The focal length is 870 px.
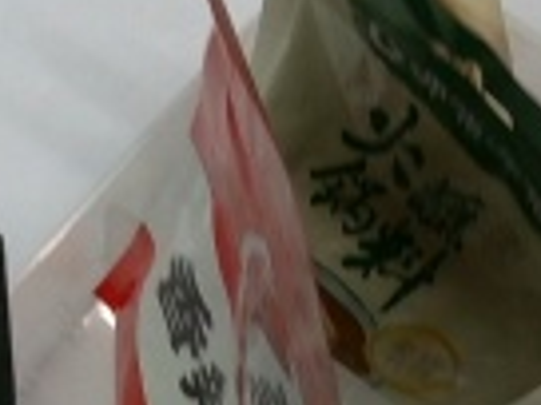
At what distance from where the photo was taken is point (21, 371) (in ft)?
0.958

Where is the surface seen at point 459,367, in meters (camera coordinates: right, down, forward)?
(0.053, 0.047, 0.247)

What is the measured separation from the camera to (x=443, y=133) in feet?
0.692

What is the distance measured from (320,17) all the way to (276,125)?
0.108 feet

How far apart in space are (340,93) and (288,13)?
0.025 metres

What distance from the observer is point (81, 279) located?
0.976 ft

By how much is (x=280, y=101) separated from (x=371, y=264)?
0.174 feet

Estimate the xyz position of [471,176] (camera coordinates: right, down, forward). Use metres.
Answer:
(0.049, -0.006, 0.214)

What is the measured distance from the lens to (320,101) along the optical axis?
0.236m

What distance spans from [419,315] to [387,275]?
0.047 feet

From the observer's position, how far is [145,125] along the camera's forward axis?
1.109ft

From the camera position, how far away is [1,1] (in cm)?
35.0

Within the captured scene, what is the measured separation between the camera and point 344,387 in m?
0.271

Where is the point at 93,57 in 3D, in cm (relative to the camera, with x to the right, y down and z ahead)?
(-7.2, -5.8, 34.6)

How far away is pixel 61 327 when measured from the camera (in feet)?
0.985

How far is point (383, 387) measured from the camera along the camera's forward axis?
0.262 m
